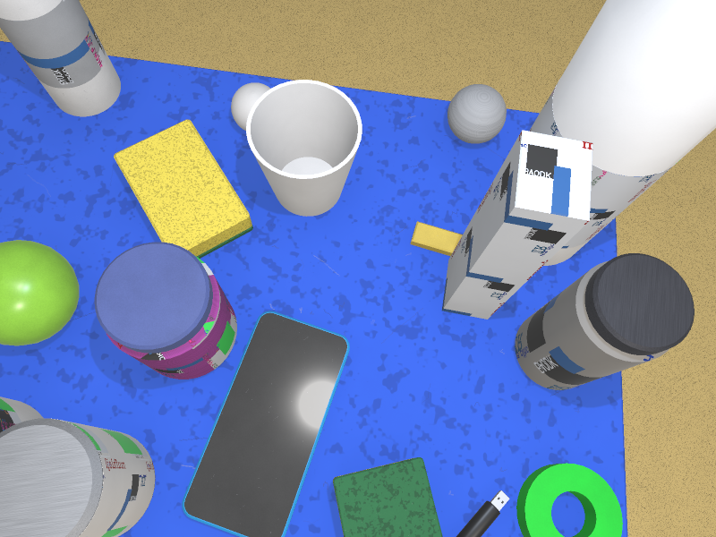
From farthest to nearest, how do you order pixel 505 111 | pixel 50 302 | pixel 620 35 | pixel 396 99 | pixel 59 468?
pixel 396 99, pixel 505 111, pixel 50 302, pixel 59 468, pixel 620 35

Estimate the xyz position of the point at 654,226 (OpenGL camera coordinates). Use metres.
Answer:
(0.655, 0.092, -1.260)

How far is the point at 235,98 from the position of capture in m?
0.483

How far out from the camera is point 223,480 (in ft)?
1.336

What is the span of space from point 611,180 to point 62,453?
0.353 m

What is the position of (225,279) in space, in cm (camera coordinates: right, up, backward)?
(-10.9, -0.9, -46.6)

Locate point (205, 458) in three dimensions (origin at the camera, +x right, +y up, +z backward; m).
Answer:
(-0.110, -0.137, -0.411)

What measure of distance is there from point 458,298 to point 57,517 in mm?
288

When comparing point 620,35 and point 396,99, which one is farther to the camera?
point 396,99

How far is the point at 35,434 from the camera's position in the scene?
316 millimetres

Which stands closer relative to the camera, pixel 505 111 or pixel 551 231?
pixel 551 231

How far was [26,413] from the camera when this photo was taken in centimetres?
40.0

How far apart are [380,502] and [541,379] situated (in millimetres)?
151

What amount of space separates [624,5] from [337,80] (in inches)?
44.73

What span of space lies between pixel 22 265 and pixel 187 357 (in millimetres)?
134

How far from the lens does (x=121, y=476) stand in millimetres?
342

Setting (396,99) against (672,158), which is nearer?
(672,158)

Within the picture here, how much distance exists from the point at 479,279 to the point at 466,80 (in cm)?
109.9

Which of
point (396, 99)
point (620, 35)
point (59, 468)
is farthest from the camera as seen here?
point (396, 99)

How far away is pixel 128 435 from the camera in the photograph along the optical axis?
41.3 centimetres

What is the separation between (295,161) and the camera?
19.76 inches

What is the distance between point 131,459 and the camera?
1.207 feet

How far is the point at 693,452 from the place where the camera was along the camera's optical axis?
1.099m
